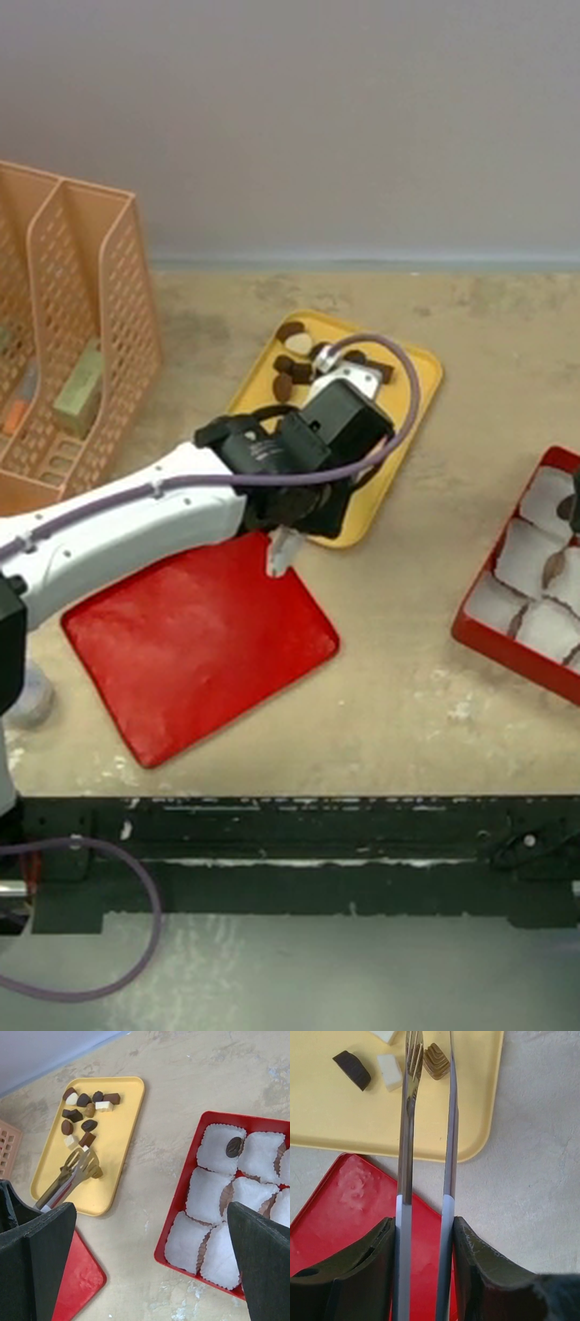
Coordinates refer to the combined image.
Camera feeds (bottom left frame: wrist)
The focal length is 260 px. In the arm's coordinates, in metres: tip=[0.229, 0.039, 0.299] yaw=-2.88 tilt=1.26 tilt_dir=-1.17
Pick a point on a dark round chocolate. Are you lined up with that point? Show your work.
Dark round chocolate: at (234, 1146)
Spot straight below the gripper: (227, 1248)
Offset right in the image ≈ 0.030 m
Offset up in the image ≈ 0.158 m
Image right, in the arm's axes = (cos(yaw), sin(yaw)) = (cos(-2.88), sin(-2.88)) = (-0.966, -0.259)
Image up, in the arm's axes = (-sin(yaw), cos(yaw)) = (0.259, -0.966)
Move = offset right × image right + offset up × image up = 0.030 × (-0.966, -0.259) + 0.158 × (0.259, -0.966) = (0.012, -0.160) m
Target = tip + move = (0.229, 0.039) + (0.012, -0.160) = (0.241, -0.121) m
Distance to move = √(0.012² + (-0.160)²) = 0.160 m
Lined up (within 0.02 m)? 0.160 ≥ 0.02, so no
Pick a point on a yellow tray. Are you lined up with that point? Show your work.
Yellow tray: at (116, 1133)
Spot straight below the gripper: (227, 1248)
Offset right in the image ≈ -0.203 m
Offset up in the image ≈ 0.241 m
Image right, in the arm's axes = (cos(yaw), sin(yaw)) = (cos(-2.88), sin(-2.88)) = (-0.966, -0.259)
Image up, in the arm's axes = (-sin(yaw), cos(yaw)) = (0.259, -0.966)
Move = offset right × image right + offset up × image up = -0.203 × (-0.966, -0.259) + 0.241 × (0.259, -0.966) = (0.259, -0.180) m
Target = tip + move = (0.229, 0.039) + (0.259, -0.180) = (0.488, -0.141) m
Distance to move = √(0.259² + (-0.180)²) = 0.315 m
Lined up (within 0.02 m)? 0.315 ≥ 0.02, so no
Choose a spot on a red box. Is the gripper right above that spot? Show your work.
Red box: at (273, 1121)
Spot straight below the gripper: (227, 1248)
Offset right in the image ≈ 0.090 m
Offset up in the image ≈ 0.173 m
Image right, in the arm's axes = (cos(yaw), sin(yaw)) = (cos(-2.88), sin(-2.88)) = (-0.966, -0.259)
Image up, in the arm's axes = (-sin(yaw), cos(yaw)) = (0.259, -0.966)
Move = offset right × image right + offset up × image up = 0.090 × (-0.966, -0.259) + 0.173 × (0.259, -0.966) = (-0.042, -0.190) m
Target = tip + move = (0.229, 0.039) + (-0.042, -0.190) = (0.187, -0.151) m
Distance to move = √((-0.042)² + (-0.190)²) = 0.195 m
Lined up (within 0.02 m)? 0.195 ≥ 0.02, so no
